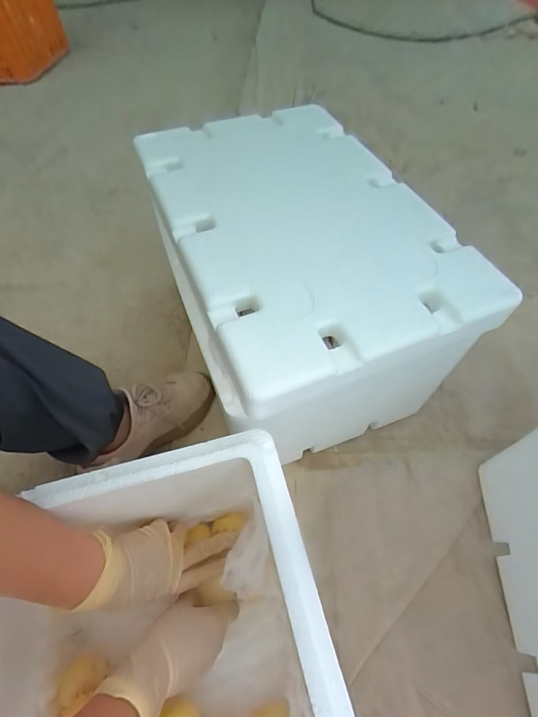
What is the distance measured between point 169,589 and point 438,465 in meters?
0.39

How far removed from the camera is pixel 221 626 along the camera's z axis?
343mm

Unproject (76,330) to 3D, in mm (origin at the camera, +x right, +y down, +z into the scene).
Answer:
(-384, -56, 717)

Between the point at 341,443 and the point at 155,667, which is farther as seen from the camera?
the point at 341,443

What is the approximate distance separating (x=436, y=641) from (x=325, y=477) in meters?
0.22

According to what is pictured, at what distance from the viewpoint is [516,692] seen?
1.299 feet

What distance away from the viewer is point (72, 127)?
1064mm

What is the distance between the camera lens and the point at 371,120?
3.618 feet

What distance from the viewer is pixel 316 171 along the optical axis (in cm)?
55.1

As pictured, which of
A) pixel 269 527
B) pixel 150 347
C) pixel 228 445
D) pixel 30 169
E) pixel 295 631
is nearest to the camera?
pixel 295 631

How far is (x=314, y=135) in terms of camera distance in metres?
0.53

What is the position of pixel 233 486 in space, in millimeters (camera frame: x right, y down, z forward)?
(-39, 139, 391)

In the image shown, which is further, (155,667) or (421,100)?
(421,100)

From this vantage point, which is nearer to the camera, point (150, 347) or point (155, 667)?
point (155, 667)

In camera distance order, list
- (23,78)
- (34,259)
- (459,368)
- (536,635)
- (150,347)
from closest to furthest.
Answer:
(536,635) < (459,368) < (150,347) < (34,259) < (23,78)

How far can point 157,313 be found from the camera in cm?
69.9

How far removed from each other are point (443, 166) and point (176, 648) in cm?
115.6

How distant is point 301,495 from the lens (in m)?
0.51

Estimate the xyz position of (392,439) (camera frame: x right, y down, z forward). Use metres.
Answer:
(0.192, 0.127, 0.562)

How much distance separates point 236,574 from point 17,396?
0.934 ft

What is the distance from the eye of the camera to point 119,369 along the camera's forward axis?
642 millimetres

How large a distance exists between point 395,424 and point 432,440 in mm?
59

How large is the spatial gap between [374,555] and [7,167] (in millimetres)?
1391
